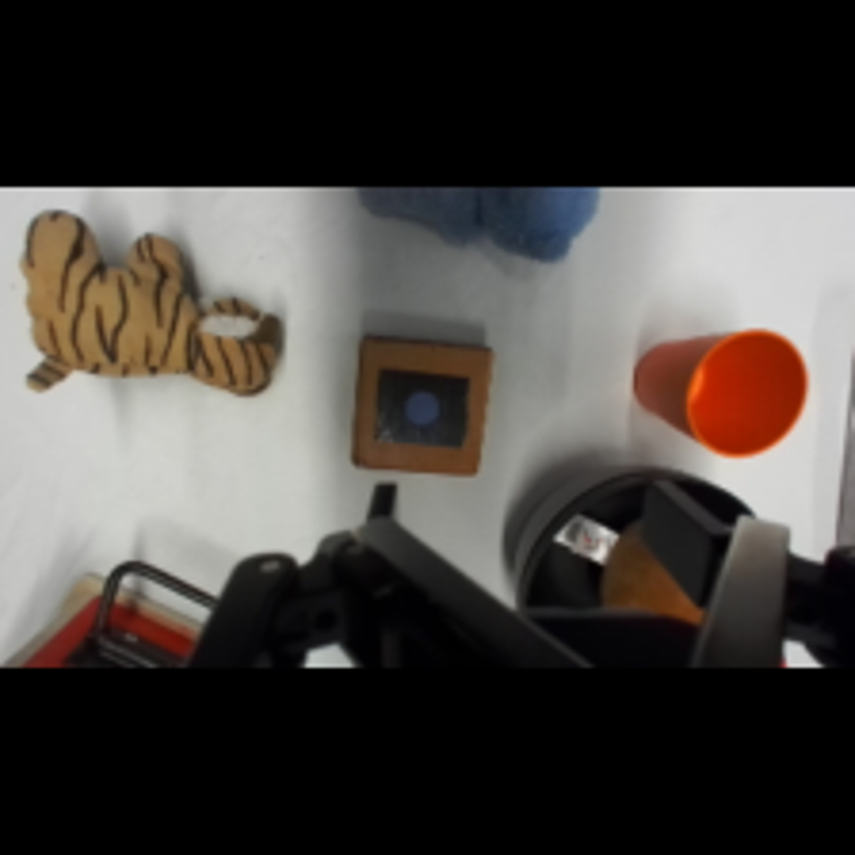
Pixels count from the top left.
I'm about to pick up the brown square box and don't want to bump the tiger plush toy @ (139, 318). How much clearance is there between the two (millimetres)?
53 mm.
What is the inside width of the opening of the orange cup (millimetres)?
72 mm.
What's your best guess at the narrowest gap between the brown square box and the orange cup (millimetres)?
118 mm.
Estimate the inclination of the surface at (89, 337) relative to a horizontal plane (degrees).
16°.
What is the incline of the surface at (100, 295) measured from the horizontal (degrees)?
20°.
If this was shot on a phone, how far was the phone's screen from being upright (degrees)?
77°.
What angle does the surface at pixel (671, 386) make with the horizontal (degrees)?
82°.
